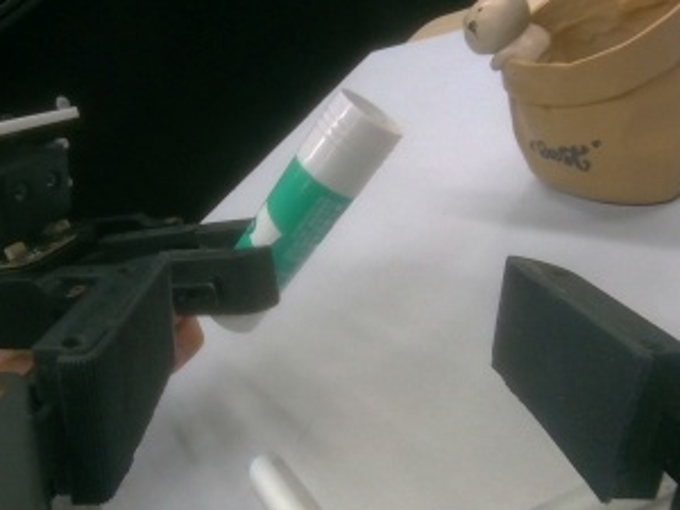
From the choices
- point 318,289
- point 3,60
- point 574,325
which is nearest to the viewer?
point 574,325

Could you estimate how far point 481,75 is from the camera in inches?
16.04

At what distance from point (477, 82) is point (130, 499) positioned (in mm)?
381

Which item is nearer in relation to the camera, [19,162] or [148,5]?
[19,162]

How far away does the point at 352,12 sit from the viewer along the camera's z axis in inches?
47.22

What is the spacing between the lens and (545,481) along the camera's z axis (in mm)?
169

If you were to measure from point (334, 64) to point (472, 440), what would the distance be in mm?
1167

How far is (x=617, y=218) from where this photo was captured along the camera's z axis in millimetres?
232

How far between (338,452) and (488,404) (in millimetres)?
68

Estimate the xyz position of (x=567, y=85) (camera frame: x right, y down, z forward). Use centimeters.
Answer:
(8.7, -6.6, 19.9)

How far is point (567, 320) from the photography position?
0.084 metres

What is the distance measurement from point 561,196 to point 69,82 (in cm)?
107.2

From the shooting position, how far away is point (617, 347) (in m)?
0.074

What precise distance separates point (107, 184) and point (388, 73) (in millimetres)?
808

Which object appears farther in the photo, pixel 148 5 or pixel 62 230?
pixel 148 5

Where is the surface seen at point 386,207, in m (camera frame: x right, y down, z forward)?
(0.031, -0.033, 0.342)

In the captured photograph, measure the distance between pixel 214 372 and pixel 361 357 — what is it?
0.111 meters

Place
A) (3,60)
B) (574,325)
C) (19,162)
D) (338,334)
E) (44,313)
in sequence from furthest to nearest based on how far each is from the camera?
(3,60), (338,334), (19,162), (44,313), (574,325)

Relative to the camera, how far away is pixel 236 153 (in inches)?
46.89

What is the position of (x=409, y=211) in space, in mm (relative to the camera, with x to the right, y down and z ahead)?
(43, -28, 323)

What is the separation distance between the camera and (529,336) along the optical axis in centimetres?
9.4

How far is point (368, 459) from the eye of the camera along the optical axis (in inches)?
8.24
